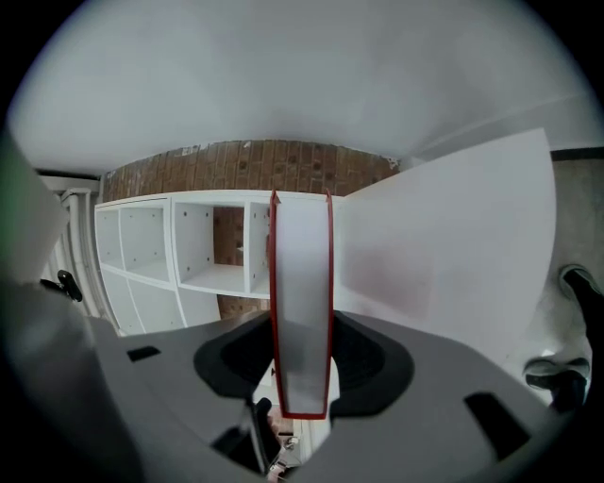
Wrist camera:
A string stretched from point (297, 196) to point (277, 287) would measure 29.7 cm.
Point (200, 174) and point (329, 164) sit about 64.9 cm from each other.
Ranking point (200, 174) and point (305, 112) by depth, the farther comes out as point (200, 174).
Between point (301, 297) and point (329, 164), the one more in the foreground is point (301, 297).
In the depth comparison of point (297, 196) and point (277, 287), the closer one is point (277, 287).
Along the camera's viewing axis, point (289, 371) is 7.8 cm out.
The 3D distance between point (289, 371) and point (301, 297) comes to 5.5 cm.
